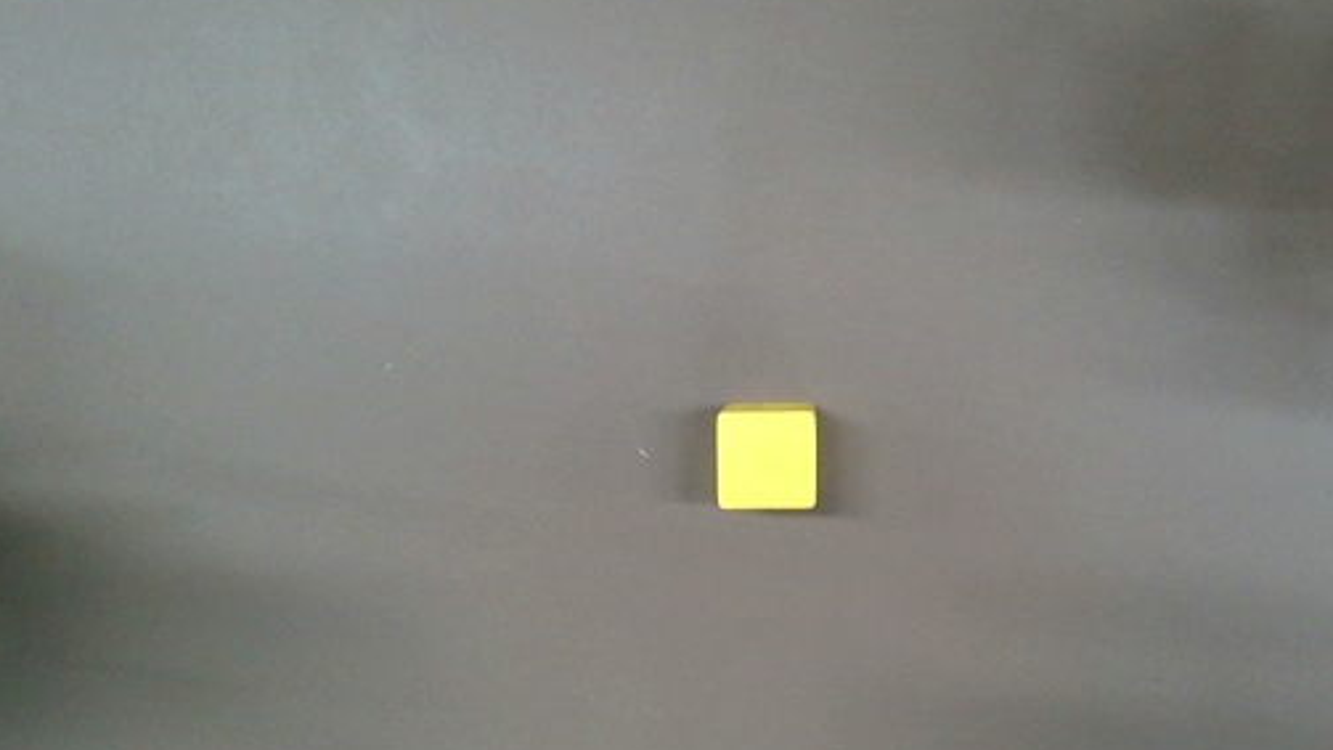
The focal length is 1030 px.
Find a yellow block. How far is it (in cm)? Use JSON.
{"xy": [769, 441], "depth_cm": 51.7}
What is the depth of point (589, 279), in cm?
55.4
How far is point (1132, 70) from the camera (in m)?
0.523
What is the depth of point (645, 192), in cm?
54.6
